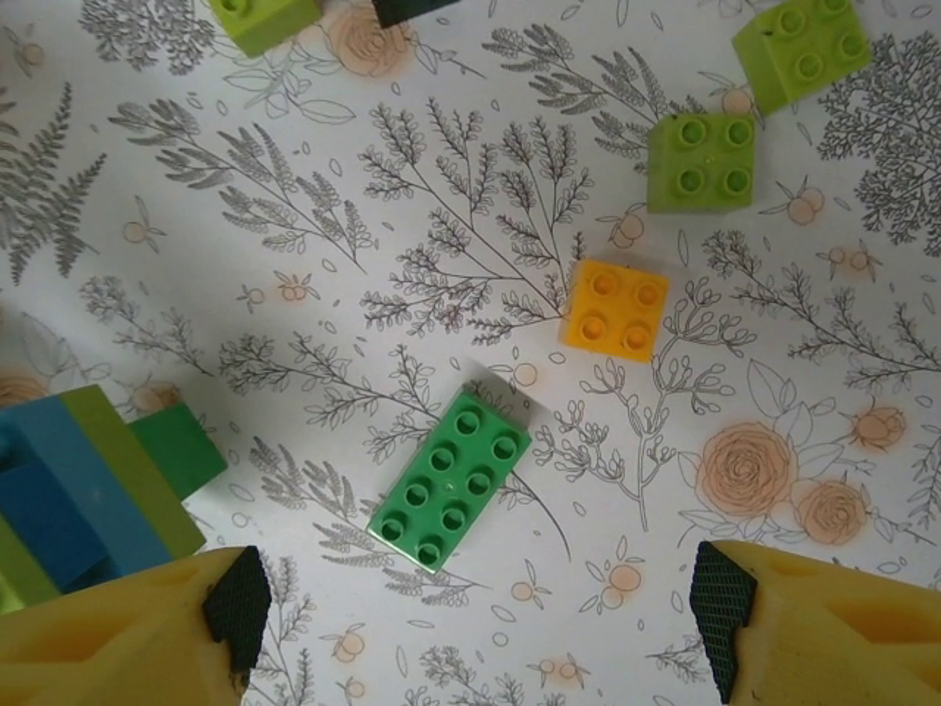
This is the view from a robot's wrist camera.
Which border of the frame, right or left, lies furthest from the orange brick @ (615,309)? left
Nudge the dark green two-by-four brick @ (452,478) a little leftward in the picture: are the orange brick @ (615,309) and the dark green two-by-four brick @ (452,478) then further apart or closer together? further apart
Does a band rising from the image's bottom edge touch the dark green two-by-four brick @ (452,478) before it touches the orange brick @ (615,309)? yes
